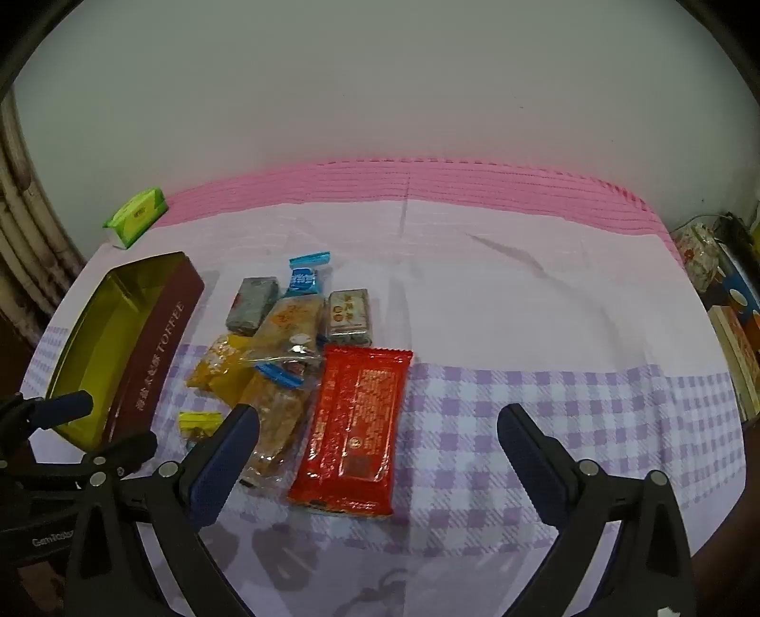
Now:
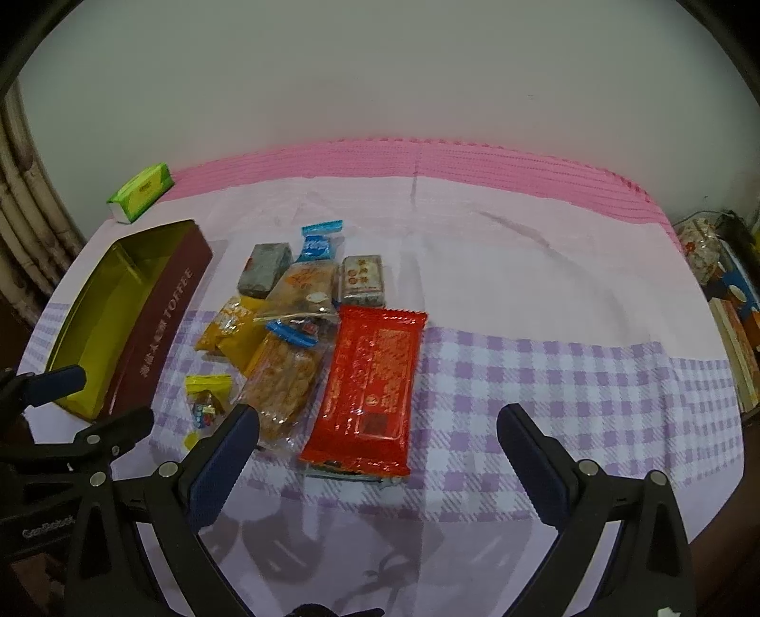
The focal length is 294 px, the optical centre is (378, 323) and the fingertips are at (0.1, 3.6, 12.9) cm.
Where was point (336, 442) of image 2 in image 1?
[321, 482]
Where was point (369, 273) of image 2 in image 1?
[354, 309]
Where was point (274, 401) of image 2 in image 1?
[262, 441]
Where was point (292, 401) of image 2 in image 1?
[279, 441]
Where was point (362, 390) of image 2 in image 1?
[346, 432]
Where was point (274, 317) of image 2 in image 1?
[259, 359]
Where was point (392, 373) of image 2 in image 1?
[375, 415]
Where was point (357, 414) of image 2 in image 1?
[341, 456]
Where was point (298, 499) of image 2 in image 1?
[287, 532]
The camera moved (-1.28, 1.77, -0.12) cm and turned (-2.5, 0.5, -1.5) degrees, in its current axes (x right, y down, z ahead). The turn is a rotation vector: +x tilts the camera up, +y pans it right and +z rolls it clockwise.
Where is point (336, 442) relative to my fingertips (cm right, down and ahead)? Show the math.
Same point in image 1: (321, 482)
Lens distortion: too large to triangulate
Depth ≈ 15.3 cm
Right of the camera ≈ -2.3 cm
Down from the camera ≈ 6.6 cm
From the fingertips = (right, down, depth) - fingertips = (-2.3, 6.6, 15.3) - (0.1, 3.6, 12.9) = (-2.4, 3.0, 2.4) cm
Between the fingers? no
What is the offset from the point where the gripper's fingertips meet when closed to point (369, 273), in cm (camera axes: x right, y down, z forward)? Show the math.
Same point in image 1: (354, 309)
Lens distortion: too large to triangulate
Depth ≈ 22.7 cm
Right of the camera = (x - centre x) · depth / focal length = (369 - 378) · 22.7 / 294 = -0.7 cm
Down from the camera = (y - centre y) · depth / focal length = (273 - 323) · 22.7 / 294 = -3.9 cm
From the fingertips = (right, down, depth) - fingertips = (-0.7, -3.9, 22.7) - (0.1, 3.6, 12.9) = (-0.8, -7.5, 9.8) cm
Between the fingers? no
